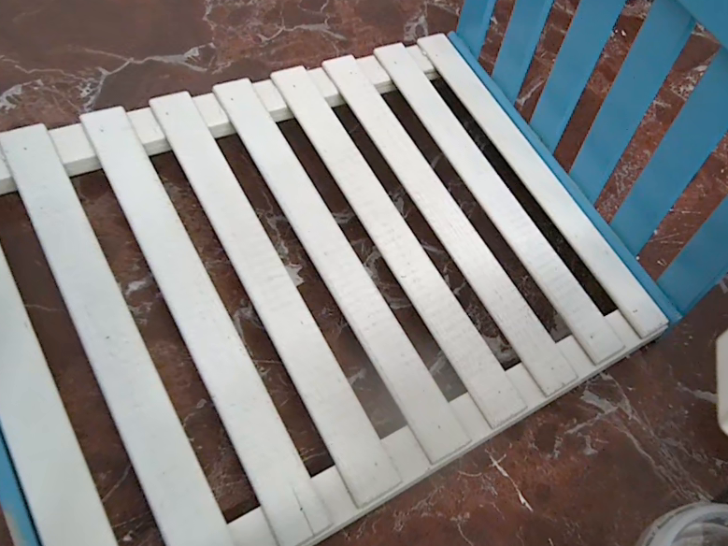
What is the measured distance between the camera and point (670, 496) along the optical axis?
10.30 inches

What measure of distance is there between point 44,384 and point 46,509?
4.3 centimetres

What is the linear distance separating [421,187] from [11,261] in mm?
181

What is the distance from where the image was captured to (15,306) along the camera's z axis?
0.26 metres

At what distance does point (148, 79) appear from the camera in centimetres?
36.1

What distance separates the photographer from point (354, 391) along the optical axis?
0.892 ft

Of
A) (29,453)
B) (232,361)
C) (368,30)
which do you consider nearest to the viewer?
(29,453)

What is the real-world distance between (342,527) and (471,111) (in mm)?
224

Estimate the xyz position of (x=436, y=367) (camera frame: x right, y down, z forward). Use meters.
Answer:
(0.034, 0.041, 0.276)

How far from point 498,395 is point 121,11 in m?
0.29

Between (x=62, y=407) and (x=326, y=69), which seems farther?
(x=326, y=69)

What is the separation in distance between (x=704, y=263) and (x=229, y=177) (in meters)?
0.22

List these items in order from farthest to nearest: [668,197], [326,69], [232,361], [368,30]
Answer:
1. [368,30]
2. [326,69]
3. [668,197]
4. [232,361]

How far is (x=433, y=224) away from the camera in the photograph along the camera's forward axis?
306mm

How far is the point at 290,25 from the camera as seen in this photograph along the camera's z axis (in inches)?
15.92

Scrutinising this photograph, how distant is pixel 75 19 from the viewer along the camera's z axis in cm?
37.8

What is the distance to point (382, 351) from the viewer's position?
0.26 m

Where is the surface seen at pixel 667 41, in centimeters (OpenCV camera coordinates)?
(13.0, -9.1, 26.1)

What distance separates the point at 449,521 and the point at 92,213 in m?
0.20

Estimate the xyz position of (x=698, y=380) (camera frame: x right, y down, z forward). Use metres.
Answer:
(0.172, 0.051, 0.298)

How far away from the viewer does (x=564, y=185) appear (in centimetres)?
33.3

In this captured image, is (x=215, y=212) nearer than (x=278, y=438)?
No

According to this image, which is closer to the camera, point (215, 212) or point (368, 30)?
point (215, 212)
